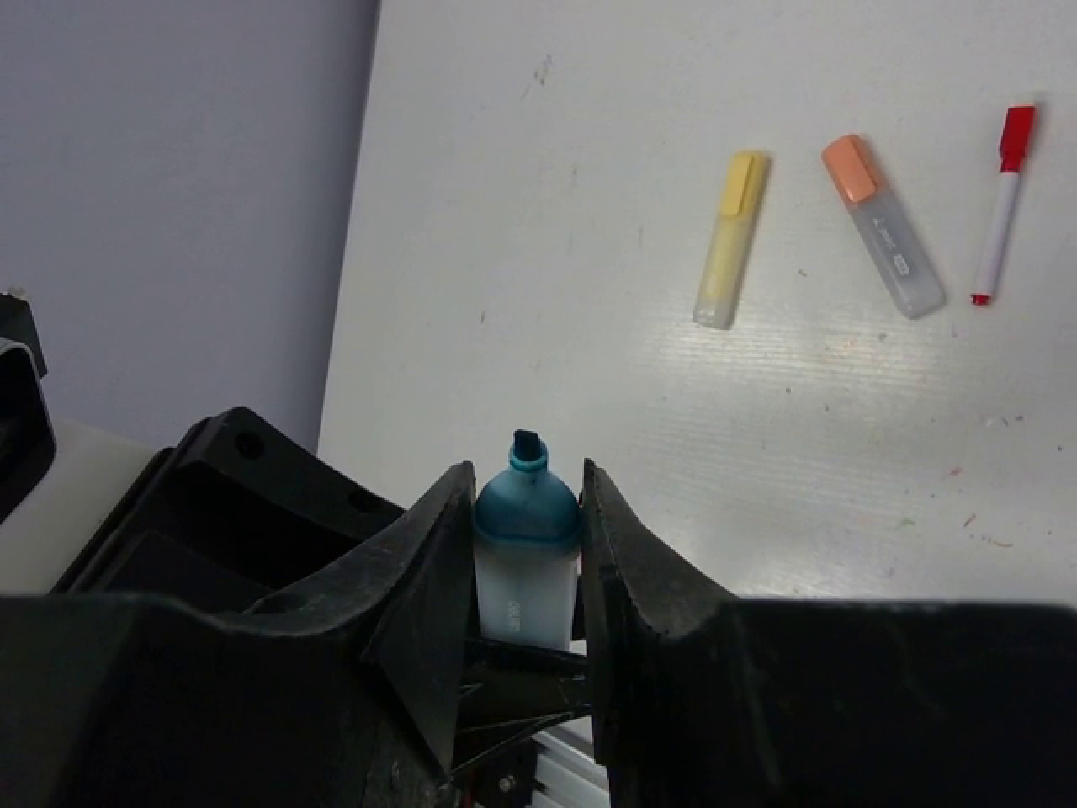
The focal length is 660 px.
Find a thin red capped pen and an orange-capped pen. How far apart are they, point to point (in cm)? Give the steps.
Thin red capped pen: pixel (1002, 206), depth ≈ 35.3 cm
Orange-capped pen: pixel (884, 248), depth ≈ 38.2 cm
Offset across the image ≈ 5.3 cm
Depth offset = 38.2 - 35.3 = 2.9 cm
Straight-line distance = √(offset across the image² + depth offset²) = √(5.3² + 2.9²) = 6.0 cm
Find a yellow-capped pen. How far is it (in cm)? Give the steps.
Pixel: (732, 236)
Edges: (709, 327), (752, 150)
Size in pixels = √((752 - 709)² + (327 - 150)²) = 182 px
Physical size ≈ 11.8 cm
Depth = focal length × physical size / size in pixels = 660 × 11.8 / 182 = 42.8 cm
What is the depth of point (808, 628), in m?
0.03
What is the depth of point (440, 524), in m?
0.11
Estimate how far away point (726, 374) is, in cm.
44.9
